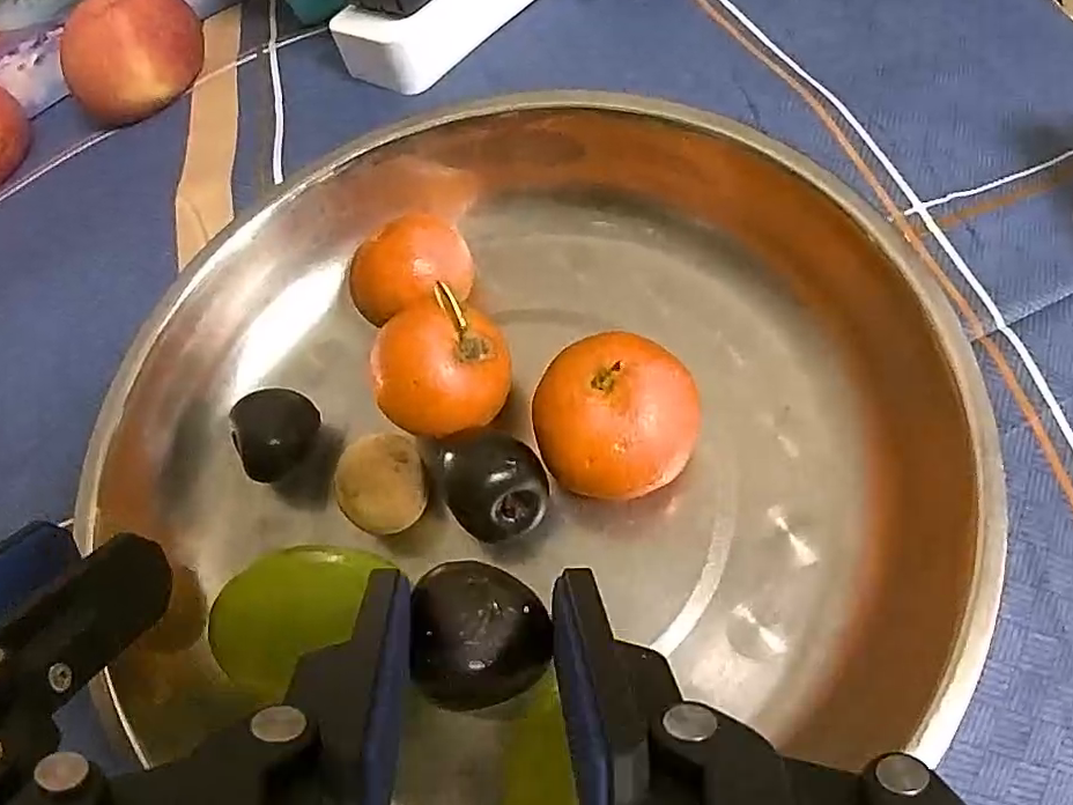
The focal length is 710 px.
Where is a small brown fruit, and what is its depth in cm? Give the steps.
Location: (380, 485)
Edge pixels: (370, 434), (390, 536)
Size in the image = sqrt((390 - 370)**2 + (536 - 434)**2) = 104 px
Real size ~ 2.6 cm
Distance from the camera = focal length * real size / size in the image = 710 * 2.6 / 104 = 17.8 cm
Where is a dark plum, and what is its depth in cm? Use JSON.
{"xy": [479, 633], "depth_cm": 11.5}
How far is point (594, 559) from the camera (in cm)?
17.1
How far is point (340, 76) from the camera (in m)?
0.29
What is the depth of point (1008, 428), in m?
0.15
